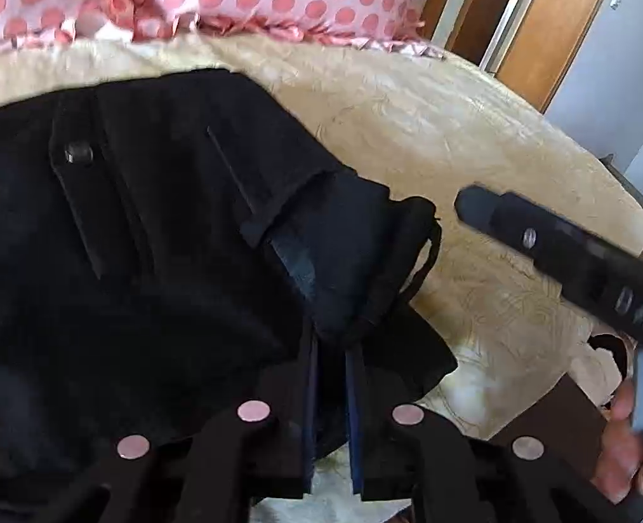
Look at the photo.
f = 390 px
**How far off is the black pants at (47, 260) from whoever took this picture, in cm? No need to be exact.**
11 cm

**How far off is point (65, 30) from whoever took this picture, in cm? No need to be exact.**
28 cm

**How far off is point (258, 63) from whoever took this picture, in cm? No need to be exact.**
33 cm

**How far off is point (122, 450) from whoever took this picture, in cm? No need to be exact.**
6 cm

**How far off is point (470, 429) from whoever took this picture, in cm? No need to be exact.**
14 cm

